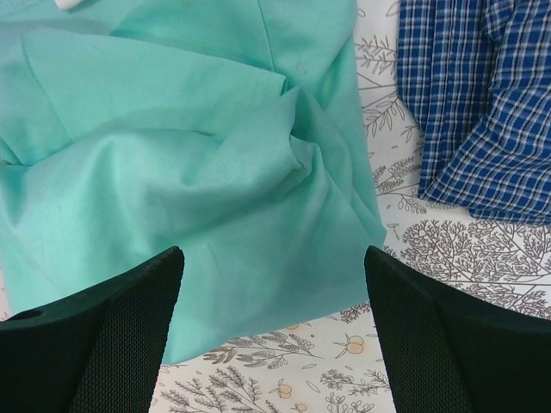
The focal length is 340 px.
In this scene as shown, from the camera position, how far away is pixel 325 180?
0.529 ft

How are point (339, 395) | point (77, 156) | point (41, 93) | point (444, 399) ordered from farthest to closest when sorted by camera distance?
1. point (339, 395)
2. point (41, 93)
3. point (77, 156)
4. point (444, 399)

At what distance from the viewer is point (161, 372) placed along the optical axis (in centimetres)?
27.0

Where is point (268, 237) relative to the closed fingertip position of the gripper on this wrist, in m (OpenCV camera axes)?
(-0.002, -0.006, 0.018)

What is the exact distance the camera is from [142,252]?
0.181 metres

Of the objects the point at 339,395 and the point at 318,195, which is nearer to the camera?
the point at 318,195

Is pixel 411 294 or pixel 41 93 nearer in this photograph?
pixel 411 294

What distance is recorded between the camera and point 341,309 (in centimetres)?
19.4

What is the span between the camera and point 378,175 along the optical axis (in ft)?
0.638

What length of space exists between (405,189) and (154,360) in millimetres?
154

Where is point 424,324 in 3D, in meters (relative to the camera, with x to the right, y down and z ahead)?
(0.040, 0.031, 0.090)

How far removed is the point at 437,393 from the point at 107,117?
0.203 metres

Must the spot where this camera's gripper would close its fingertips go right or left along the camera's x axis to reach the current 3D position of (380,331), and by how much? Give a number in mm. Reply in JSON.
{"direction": "right", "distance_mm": 41}

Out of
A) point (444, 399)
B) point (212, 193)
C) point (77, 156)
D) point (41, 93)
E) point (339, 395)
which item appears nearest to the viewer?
point (444, 399)

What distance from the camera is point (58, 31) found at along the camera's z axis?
180mm

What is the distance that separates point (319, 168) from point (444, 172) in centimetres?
6.2

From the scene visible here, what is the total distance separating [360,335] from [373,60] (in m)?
0.172

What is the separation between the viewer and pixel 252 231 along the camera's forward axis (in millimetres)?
167

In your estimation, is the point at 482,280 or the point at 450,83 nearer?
the point at 450,83

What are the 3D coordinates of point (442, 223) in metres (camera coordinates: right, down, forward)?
(0.098, 0.008, 0.197)

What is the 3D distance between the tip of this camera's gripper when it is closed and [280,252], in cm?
2.0

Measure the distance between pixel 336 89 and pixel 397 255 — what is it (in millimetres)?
105

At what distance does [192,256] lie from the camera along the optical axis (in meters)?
0.173

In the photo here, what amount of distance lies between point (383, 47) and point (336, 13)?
30 millimetres

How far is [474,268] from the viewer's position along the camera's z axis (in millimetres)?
202

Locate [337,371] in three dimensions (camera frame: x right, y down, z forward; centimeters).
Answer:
(4.5, 11.5, 24.1)

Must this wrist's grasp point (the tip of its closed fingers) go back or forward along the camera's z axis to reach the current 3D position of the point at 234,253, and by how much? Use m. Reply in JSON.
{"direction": "forward", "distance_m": 0.021}
